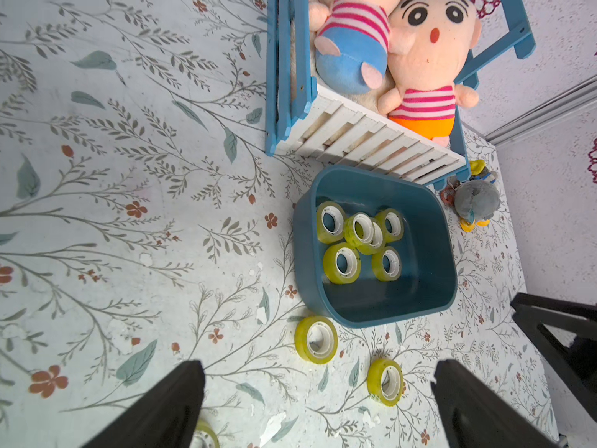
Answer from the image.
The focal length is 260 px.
<question>When packing items in order from the camera's right side to its left side, would the gripper be packed after the tape?</question>
<answer>Yes</answer>
<question>During a left-to-right gripper sweep in the camera's view, is the tape reached before or after the gripper's present spot?</question>
<answer>After</answer>
